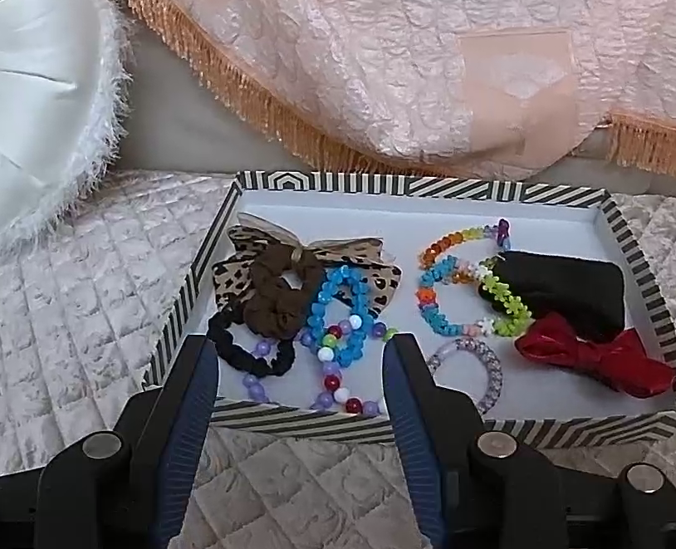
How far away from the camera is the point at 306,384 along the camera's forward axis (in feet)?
1.03

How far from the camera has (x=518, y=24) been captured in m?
0.38

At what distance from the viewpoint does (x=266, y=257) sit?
36.2 cm

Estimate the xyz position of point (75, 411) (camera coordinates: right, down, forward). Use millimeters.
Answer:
(-172, 96, 301)

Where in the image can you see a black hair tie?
(256, 363)

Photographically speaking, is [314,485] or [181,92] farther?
[181,92]

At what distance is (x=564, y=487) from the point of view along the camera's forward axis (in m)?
0.08

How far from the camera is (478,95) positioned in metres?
0.40

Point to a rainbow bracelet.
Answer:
[458, 279]

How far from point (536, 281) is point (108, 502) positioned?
0.32m

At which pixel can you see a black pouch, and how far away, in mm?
[566,290], 326 mm

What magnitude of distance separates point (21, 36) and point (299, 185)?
0.934 feet

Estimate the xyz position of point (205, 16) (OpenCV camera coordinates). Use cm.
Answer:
(-12.1, -23.7, 41.6)

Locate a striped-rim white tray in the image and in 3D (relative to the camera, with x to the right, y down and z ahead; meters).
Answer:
(184,290), at (-0.102, 0.012, 0.332)

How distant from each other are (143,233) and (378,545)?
0.34 metres

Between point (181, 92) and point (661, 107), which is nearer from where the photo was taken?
point (661, 107)

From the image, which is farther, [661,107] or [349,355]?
[661,107]

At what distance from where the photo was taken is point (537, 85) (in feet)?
1.27

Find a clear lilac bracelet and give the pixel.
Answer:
[467, 366]

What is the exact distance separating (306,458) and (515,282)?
184 millimetres

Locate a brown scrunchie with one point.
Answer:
(276, 279)

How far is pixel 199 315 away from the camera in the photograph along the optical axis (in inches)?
13.82

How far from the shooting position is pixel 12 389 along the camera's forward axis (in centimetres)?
30.8
